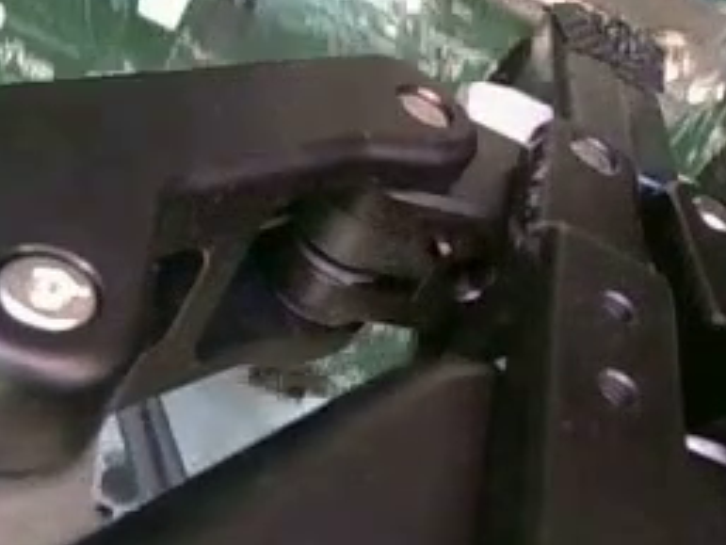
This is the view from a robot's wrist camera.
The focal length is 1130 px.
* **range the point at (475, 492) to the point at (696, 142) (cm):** 14.3
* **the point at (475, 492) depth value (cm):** 7.6
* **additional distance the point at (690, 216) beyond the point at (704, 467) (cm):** 3.1
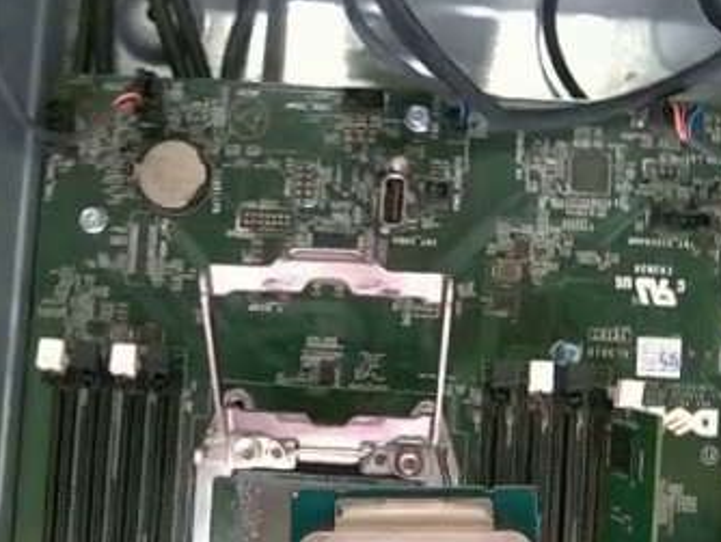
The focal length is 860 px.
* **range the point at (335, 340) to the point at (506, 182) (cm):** 6.8
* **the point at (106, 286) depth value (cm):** 25.4
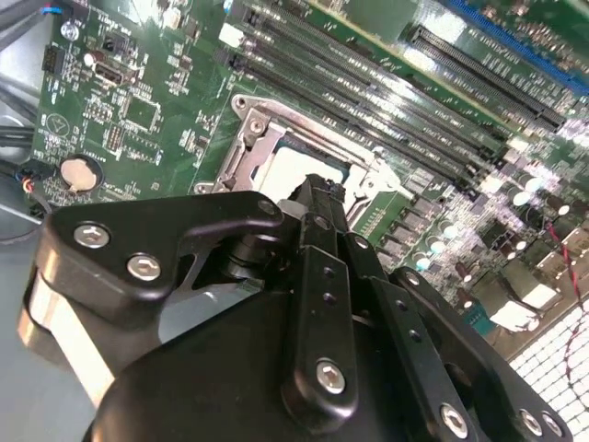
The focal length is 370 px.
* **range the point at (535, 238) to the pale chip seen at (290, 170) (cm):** 15.5
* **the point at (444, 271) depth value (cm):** 23.5
